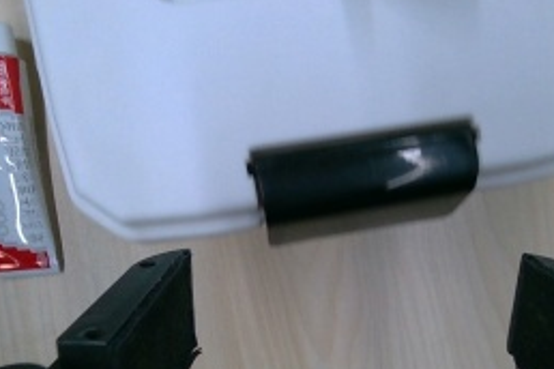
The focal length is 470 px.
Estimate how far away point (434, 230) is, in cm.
29.7
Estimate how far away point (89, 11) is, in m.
0.13
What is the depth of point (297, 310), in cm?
28.8
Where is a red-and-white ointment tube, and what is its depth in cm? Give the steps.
Position in the image: (20, 224)
Edges: (8, 25), (27, 273)
Span in the image = √((27 - 8)² + (273 - 25)²) = 249 px
Real span ≈ 13.4 cm
Depth = focal length · real span / span in the image = 470 · 13.4 / 249 = 25.3 cm
